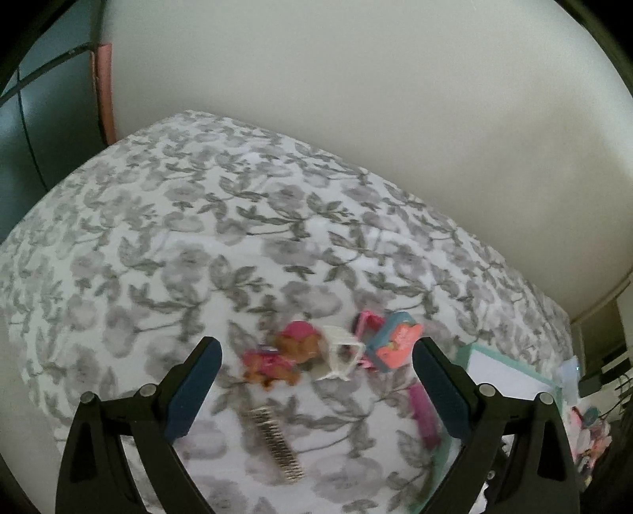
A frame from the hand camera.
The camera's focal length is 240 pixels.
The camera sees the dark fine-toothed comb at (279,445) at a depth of 0.18 meters.
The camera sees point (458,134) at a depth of 0.37 meters.
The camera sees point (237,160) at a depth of 0.42 meters.
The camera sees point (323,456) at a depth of 0.19 meters.
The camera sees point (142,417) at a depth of 0.05 meters.
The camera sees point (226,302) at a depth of 0.26 meters.
